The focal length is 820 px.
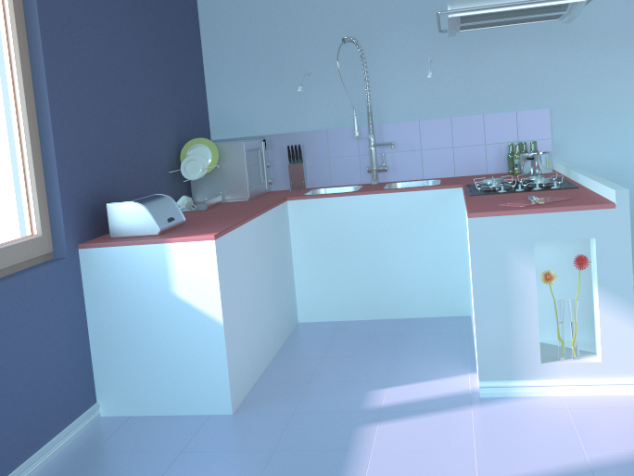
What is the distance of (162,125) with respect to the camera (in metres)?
4.52

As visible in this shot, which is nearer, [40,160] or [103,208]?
[40,160]

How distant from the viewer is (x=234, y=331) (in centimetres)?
352

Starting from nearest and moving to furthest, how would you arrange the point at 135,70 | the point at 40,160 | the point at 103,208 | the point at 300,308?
the point at 40,160, the point at 103,208, the point at 135,70, the point at 300,308

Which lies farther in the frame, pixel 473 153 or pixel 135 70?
pixel 473 153

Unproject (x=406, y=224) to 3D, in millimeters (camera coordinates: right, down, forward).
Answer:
(507, -80, 4726)

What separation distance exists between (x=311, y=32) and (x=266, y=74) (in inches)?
15.7

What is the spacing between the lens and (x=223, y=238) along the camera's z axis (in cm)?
344

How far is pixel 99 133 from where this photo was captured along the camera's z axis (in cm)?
369

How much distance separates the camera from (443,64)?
16.9ft

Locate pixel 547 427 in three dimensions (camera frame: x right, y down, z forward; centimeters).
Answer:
(83, 68, 303)

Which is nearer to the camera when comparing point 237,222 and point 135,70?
point 237,222

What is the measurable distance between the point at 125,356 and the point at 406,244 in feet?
6.26

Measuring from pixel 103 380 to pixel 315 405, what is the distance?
911mm

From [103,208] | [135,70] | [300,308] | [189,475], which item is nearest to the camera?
[189,475]

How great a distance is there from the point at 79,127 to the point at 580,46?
122 inches

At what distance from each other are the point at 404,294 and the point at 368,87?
1.31 metres

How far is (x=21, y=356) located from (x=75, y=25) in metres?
1.48

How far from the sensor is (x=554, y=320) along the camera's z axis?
12.0 feet

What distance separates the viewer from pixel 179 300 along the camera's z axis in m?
3.37

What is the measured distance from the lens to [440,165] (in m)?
5.22

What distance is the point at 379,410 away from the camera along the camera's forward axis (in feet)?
10.9

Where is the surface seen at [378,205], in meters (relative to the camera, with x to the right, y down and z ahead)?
(0.35, -0.19, 4.73)
